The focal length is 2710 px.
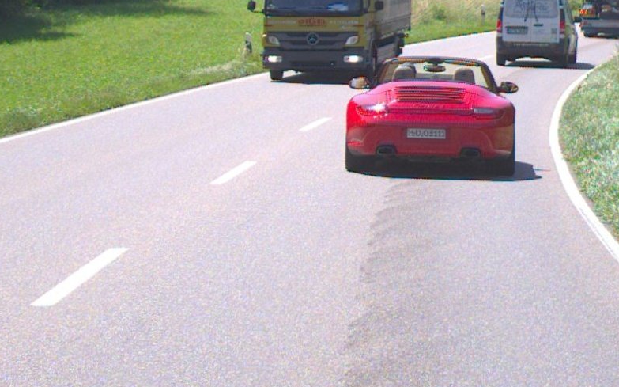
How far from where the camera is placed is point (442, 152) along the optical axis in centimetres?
2787

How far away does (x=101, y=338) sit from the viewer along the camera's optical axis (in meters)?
13.9

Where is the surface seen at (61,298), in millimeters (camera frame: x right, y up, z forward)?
(-1443, -607, 15865)

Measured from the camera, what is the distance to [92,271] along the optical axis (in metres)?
17.7

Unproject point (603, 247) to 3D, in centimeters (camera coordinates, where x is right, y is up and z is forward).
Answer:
(221, -40, 2030)

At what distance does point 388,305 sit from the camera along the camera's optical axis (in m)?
15.7

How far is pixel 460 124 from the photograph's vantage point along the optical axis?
2783 cm

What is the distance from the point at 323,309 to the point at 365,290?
1211 millimetres

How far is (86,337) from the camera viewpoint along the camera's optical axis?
1390cm

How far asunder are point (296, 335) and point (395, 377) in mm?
1687

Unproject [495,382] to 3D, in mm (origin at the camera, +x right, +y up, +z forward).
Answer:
(838, -847, 12234)

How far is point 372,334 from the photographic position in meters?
14.2

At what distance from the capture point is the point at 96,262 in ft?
60.5

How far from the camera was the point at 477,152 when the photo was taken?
27862mm
